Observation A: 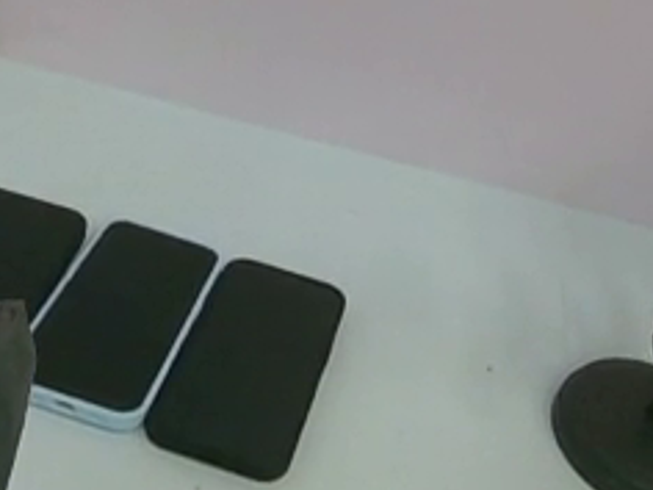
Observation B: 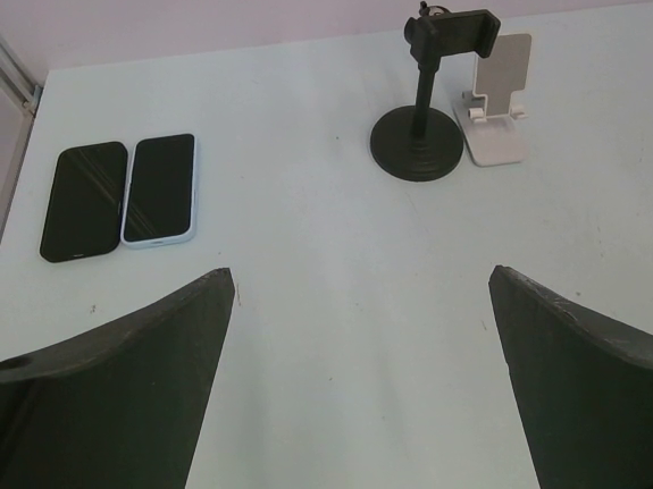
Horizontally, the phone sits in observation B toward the left.
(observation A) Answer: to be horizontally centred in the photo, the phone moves right.
